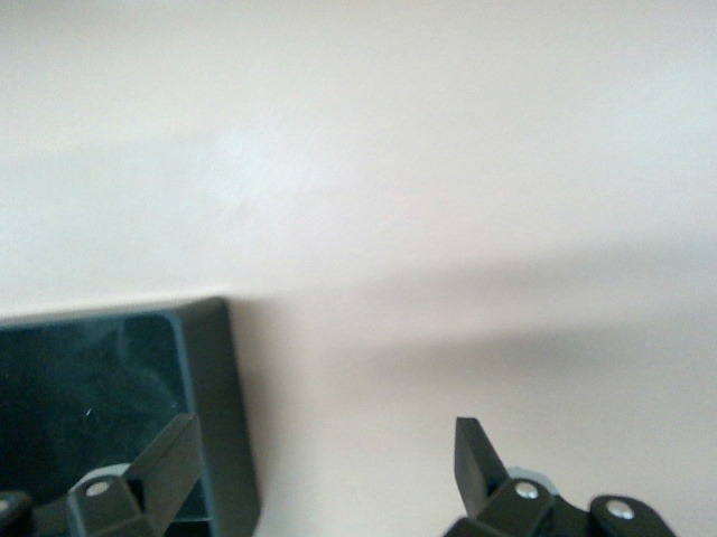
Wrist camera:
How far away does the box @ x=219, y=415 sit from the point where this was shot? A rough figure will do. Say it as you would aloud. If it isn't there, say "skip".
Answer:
three hundred thirty-nine millimetres
